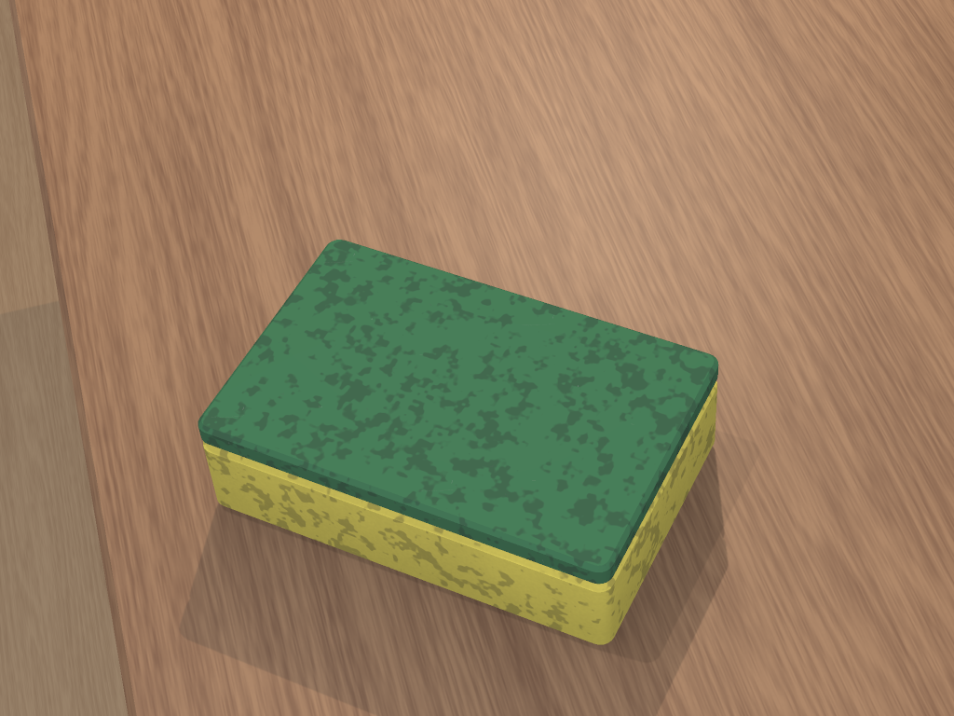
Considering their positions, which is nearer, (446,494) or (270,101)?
(446,494)

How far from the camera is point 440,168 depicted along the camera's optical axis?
0.523 meters

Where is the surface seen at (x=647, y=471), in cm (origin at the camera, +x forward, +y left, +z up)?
(41.3, -3.6, -2.4)

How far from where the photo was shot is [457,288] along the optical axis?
0.452 m

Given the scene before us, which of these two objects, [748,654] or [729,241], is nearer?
[748,654]

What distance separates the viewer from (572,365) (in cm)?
43.4

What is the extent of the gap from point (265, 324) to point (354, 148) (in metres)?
0.067

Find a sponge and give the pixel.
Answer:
(465,436)

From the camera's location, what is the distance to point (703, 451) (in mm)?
445

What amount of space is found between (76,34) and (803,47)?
210mm

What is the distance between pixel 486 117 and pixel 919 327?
0.135 metres

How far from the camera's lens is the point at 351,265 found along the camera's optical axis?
0.459m

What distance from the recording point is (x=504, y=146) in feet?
1.729

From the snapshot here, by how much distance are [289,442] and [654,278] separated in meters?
0.115

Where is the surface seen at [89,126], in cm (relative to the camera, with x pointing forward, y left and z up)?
(54.3, 10.8, 6.4)

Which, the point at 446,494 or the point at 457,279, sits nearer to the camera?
the point at 446,494

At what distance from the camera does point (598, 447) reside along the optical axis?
418 mm

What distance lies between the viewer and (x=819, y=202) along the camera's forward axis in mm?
506
